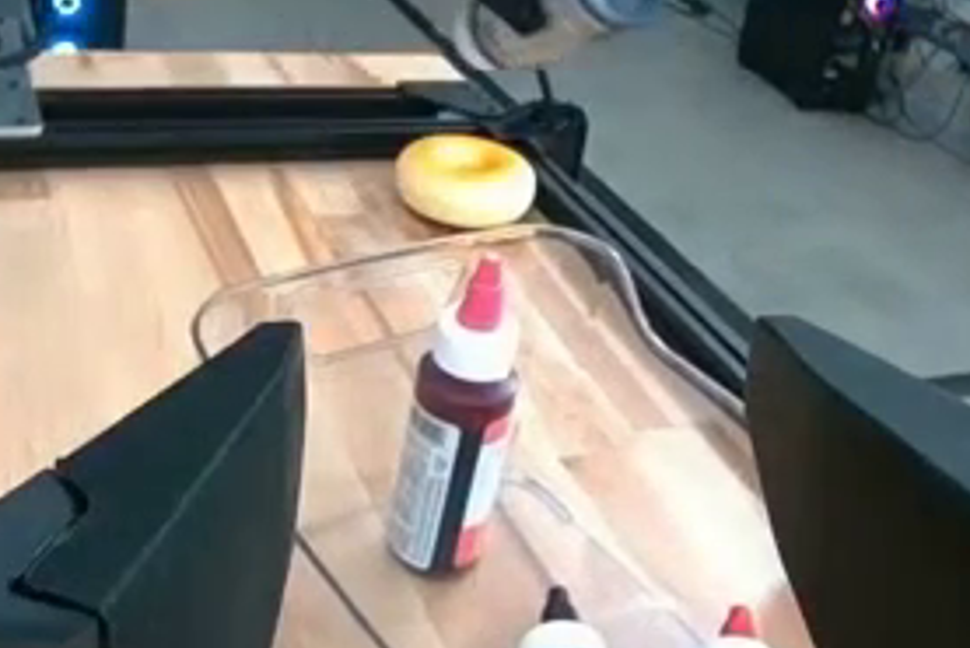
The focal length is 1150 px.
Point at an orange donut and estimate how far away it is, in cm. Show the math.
Position in the image: (463, 176)
Edge pixels: (397, 182), (534, 182)
Apparent size = 534 − 397 = 137 px
Actual size ≈ 8.0 cm
Distance from the camera = focal length × actual size / apparent size = 1150 × 8.0 / 137 = 67.2 cm
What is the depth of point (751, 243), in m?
2.740
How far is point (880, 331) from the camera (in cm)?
244.6
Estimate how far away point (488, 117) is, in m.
0.756
